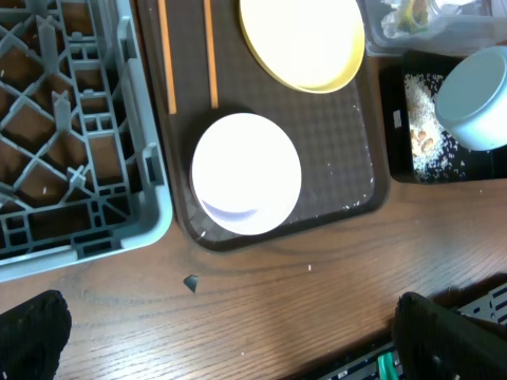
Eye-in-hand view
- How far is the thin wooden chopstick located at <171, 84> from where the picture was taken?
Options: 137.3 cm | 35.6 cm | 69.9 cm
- 35.6 cm
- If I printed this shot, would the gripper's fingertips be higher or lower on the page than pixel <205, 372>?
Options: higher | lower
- higher
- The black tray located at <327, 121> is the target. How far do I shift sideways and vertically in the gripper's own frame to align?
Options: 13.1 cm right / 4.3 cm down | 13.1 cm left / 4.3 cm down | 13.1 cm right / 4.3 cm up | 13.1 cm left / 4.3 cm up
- 13.1 cm right / 4.3 cm down
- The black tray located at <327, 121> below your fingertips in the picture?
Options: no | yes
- no
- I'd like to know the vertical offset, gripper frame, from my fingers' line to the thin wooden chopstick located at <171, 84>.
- 1.4 cm up.
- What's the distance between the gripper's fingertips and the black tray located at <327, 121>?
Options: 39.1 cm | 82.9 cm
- 39.1 cm
